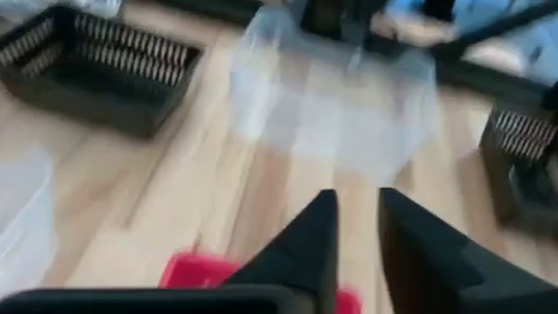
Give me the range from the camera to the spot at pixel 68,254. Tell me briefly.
About 309 millimeters from the camera.

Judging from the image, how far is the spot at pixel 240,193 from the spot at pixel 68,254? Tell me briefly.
Roughly 136 millimeters.

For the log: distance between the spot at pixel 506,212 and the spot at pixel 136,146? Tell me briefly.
roughly 354 millimeters

